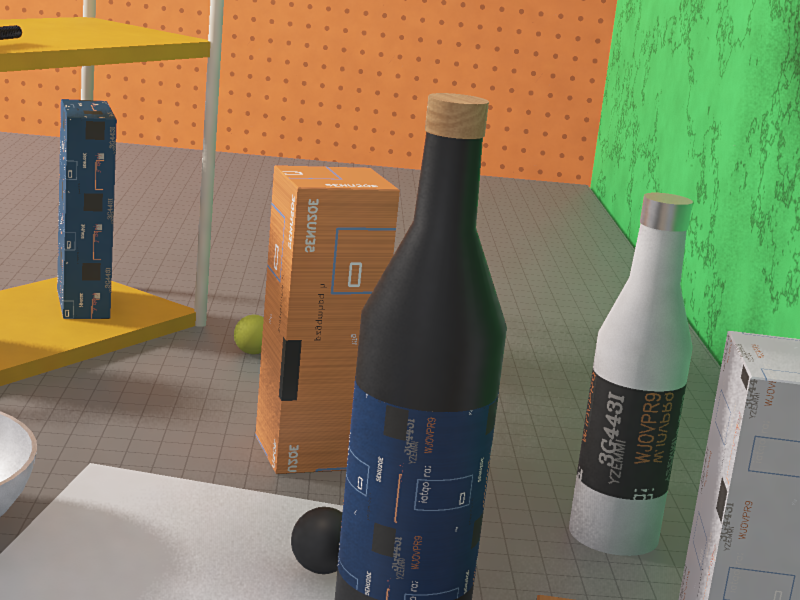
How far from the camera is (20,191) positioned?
1592mm

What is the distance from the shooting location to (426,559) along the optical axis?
0.680m

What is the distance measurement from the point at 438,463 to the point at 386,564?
6.4cm

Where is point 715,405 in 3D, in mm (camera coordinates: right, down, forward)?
(157, 52, 652)

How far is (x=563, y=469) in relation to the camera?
0.970m

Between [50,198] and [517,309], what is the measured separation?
0.605 metres

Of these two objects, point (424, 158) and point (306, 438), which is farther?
point (306, 438)

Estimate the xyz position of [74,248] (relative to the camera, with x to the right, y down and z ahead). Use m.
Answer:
(-0.278, -0.044, 1.118)

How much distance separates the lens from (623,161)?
1.754m

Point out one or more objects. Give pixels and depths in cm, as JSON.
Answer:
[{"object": "box", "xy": [318, 308], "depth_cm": 88.4}]

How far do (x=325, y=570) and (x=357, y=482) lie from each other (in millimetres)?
113

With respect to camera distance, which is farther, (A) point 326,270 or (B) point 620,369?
(A) point 326,270

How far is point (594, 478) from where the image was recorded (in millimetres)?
844

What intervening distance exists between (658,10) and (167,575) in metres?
1.102

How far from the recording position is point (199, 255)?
117.1 cm

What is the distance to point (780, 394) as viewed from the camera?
582mm

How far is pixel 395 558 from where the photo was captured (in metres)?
0.680

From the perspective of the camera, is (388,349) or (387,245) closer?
(388,349)
